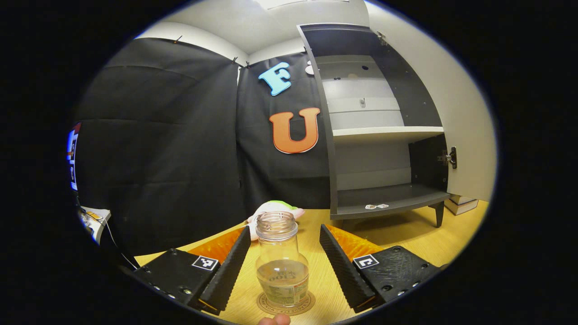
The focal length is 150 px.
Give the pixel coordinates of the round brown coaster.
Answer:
(287, 312)

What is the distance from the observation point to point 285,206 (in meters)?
0.481

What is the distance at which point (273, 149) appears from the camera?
828 mm

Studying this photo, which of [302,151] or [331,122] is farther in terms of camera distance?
[302,151]

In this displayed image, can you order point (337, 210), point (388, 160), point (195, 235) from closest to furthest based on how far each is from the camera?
point (337, 210) < point (388, 160) < point (195, 235)

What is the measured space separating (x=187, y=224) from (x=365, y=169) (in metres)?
0.959

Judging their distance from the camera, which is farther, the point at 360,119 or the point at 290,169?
the point at 290,169

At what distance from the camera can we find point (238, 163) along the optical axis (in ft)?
2.852

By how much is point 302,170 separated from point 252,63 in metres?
1.298

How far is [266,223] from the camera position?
0.397 feet

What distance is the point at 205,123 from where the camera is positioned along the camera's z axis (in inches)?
28.43

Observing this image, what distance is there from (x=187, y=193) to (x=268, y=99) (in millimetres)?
822

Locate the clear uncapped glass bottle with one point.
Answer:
(282, 262)

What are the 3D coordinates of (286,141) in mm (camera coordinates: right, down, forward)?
(-3, -136, 789)

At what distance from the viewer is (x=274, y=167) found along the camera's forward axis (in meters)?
0.823

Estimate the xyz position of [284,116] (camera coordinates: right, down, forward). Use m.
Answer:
(-0.019, -0.312, 0.804)

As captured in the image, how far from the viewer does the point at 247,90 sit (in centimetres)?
90.1

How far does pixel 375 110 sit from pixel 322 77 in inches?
11.98

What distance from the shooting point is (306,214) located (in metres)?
0.659
